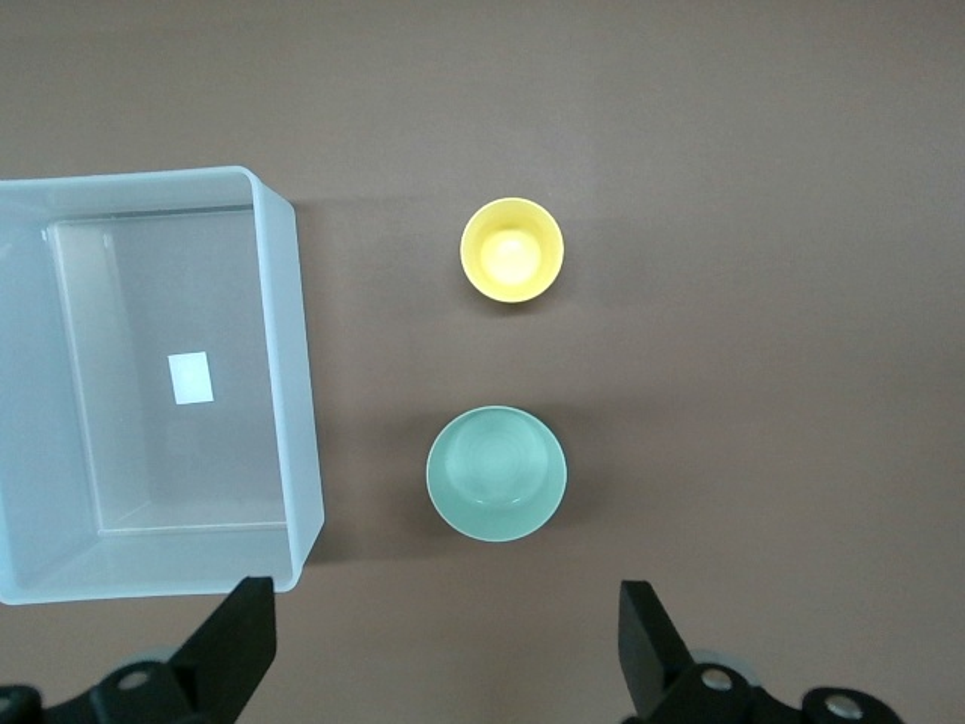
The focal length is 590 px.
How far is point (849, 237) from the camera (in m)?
0.508
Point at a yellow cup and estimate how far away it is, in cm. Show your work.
Pixel: (510, 249)
Endpoints: (511, 198), (511, 302)
Span in pixels = 302 - 198 = 104 px
Actual span: about 8.5 cm
Distance = focal length * actual span / span in pixels = 590 * 8.5 / 104 = 48.2 cm
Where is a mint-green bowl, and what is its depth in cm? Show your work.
Pixel: (498, 463)
Endpoints: (427, 473), (566, 473)
Span in pixels = 566 - 427 = 139 px
Actual span: about 12.2 cm
Distance = focal length * actual span / span in pixels = 590 * 12.2 / 139 = 51.8 cm
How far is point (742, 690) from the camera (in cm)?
10.1
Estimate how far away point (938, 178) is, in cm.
50.0
